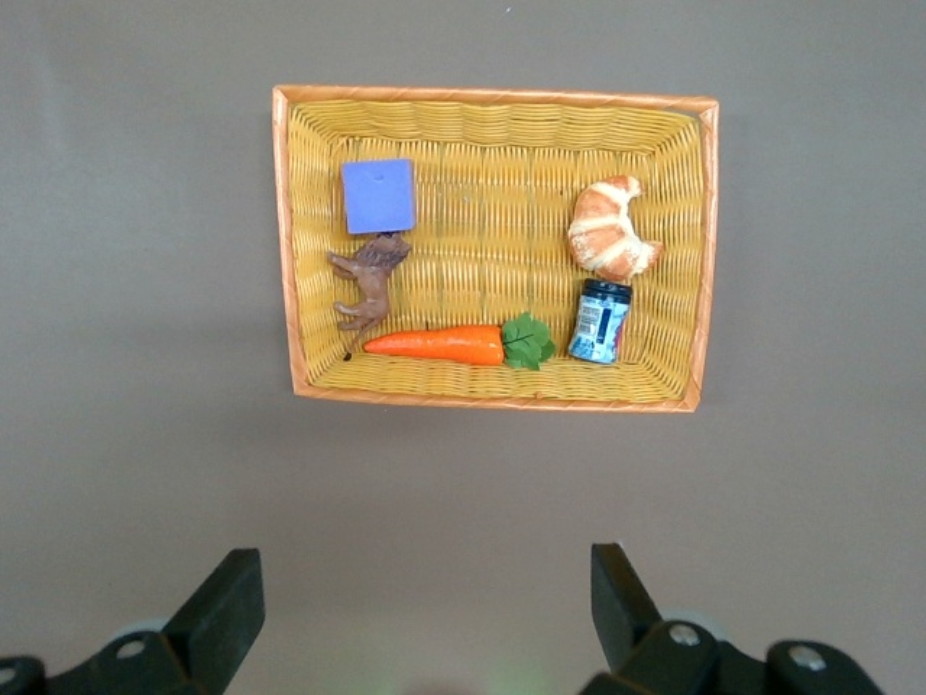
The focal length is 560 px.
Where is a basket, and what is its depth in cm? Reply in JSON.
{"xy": [507, 159], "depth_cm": 54.6}
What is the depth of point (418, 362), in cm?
56.7
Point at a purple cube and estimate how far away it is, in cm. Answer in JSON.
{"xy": [378, 187], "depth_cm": 50.0}
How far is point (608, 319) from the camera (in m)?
0.534
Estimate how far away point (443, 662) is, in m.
0.646
